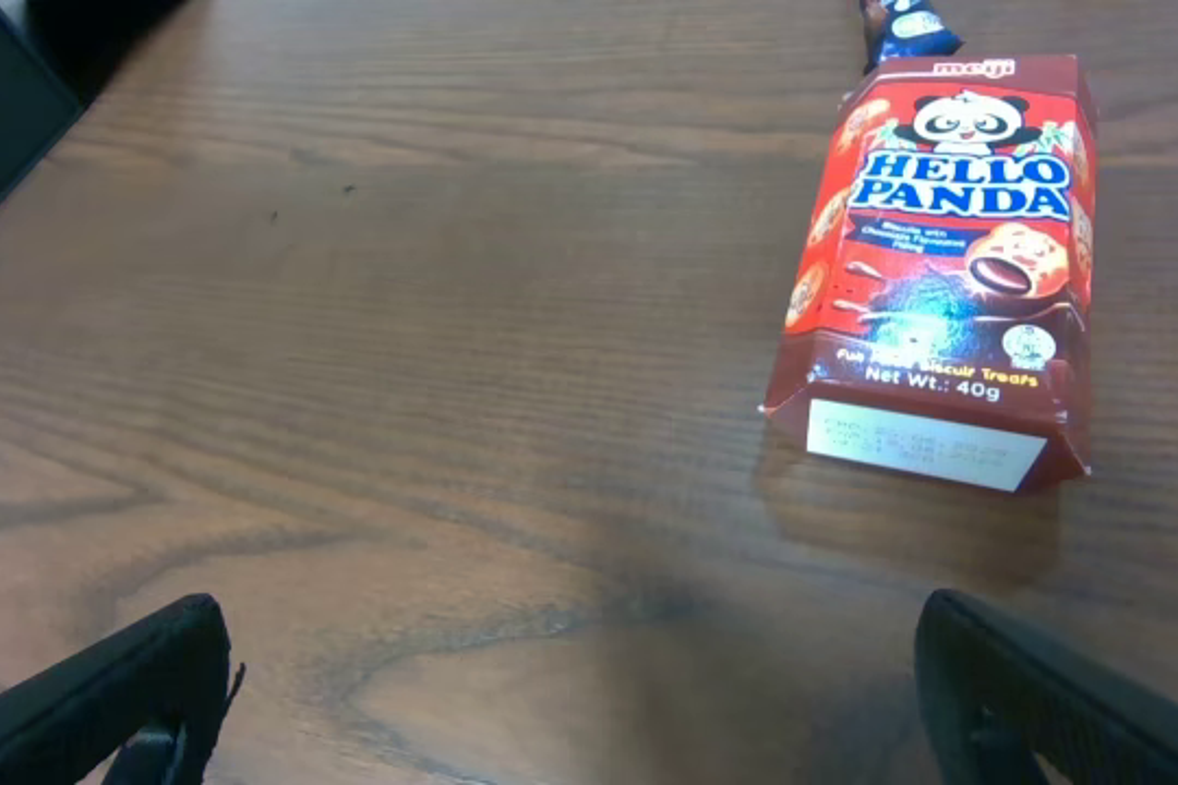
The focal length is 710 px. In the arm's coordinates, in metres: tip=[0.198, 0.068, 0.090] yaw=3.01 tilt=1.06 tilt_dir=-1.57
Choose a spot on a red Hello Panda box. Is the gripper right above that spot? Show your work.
Red Hello Panda box: pixel (928, 380)
Where the gripper would land: (651, 759)
Offset right in the picture ≈ 0.077 m
Offset up in the picture ≈ 0.076 m
Picture right, in the arm's axes = (cos(yaw), sin(yaw)) = (cos(3.01), sin(3.01)) = (-0.991, 0.131)
Picture up, in the arm's axes = (-sin(yaw), cos(yaw)) = (-0.131, -0.991)
Move = offset right × picture right + offset up × picture up = 0.077 × (-0.991, 0.131) + 0.076 × (-0.131, -0.991) = (-0.086, -0.065) m
Target = tip + move = (0.198, 0.068) + (-0.086, -0.065) = (0.112, 0.003) m
Length of the move = √((-0.086)² + (-0.065)²) = 0.108 m
Lined up (within 0.02 m)? 0.108 ≥ 0.02, so no
